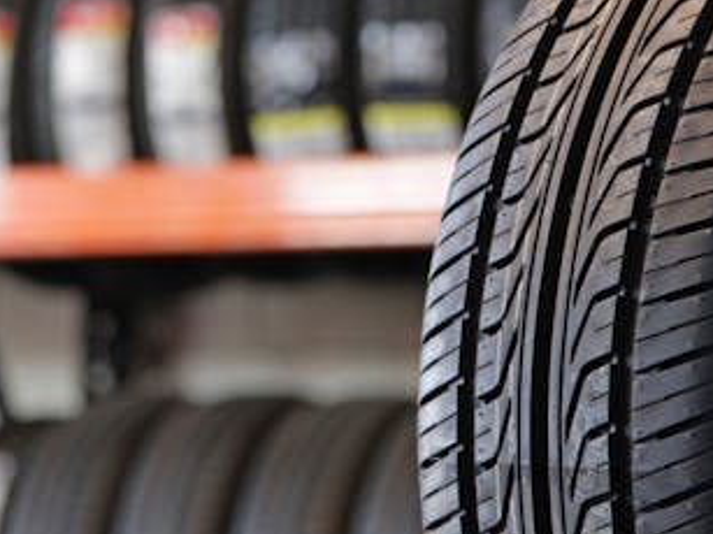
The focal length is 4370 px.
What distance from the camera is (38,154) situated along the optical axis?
5.91 metres

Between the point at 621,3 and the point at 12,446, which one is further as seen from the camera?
the point at 12,446

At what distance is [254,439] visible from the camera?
19.1 feet

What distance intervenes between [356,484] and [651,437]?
326cm

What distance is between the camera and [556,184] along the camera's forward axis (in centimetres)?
254

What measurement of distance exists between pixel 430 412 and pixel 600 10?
27 centimetres

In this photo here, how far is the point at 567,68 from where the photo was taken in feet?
8.68

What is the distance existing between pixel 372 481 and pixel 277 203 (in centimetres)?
38

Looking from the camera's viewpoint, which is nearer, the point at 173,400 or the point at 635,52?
the point at 635,52

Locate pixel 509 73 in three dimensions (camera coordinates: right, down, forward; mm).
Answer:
(96, -122, 2747)

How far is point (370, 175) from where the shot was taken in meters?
5.53

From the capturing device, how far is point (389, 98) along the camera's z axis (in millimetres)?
5581

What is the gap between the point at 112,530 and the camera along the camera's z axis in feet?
18.7

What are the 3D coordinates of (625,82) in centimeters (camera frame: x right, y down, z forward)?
(16, -11, 252)

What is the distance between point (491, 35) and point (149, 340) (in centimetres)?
200

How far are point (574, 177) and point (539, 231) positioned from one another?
1.5 inches

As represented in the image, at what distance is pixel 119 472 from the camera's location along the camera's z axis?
18.9ft

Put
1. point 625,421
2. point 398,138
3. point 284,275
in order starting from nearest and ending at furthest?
point 625,421 → point 398,138 → point 284,275

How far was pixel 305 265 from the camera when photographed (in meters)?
6.90

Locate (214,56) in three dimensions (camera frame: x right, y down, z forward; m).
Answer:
(-0.19, -0.28, 5.74)

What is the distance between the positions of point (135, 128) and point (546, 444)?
134 inches

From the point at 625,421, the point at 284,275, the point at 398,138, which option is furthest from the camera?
the point at 284,275

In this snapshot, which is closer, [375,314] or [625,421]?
[625,421]
